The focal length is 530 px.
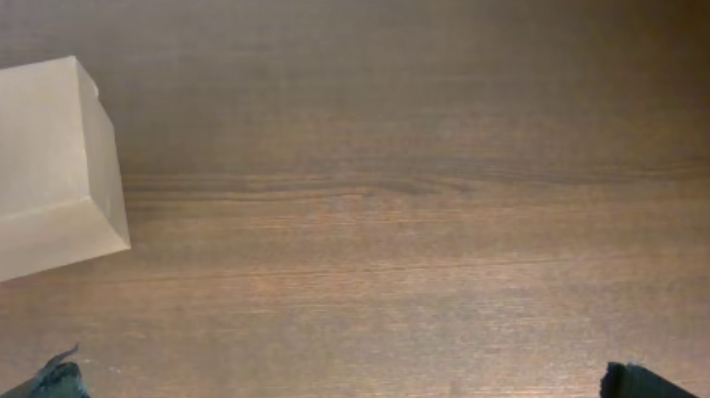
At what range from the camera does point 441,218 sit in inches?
19.46

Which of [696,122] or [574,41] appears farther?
[574,41]

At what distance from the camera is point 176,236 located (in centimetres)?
46.6

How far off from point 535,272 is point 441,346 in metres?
0.112

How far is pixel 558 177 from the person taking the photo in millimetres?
525

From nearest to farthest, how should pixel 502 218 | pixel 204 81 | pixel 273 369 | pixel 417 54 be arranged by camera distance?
1. pixel 273 369
2. pixel 502 218
3. pixel 204 81
4. pixel 417 54

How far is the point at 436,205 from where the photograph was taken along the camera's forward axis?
0.501 m

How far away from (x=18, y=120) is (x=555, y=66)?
52.3 centimetres

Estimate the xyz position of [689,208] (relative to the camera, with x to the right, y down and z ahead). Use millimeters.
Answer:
(328, 10, 520)

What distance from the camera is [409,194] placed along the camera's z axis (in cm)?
50.4

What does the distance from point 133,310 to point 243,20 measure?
33.7 centimetres

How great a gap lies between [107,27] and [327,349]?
16.59 inches

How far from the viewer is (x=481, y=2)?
635 millimetres

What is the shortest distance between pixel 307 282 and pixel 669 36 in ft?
1.720

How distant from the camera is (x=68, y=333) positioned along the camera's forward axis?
0.421 meters

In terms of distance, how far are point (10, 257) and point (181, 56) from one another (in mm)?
264

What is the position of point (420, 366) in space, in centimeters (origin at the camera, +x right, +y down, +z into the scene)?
(5.3, 13.5, 43.0)

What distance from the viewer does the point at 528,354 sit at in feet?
1.446

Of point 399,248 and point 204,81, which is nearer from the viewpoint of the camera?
point 399,248

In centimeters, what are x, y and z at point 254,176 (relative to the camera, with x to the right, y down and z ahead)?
(-9.4, -2.2, 50.0)

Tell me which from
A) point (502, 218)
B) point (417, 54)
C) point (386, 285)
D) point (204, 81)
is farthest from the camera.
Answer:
point (417, 54)

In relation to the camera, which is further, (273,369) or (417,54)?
(417,54)

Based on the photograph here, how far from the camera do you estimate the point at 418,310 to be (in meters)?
0.451
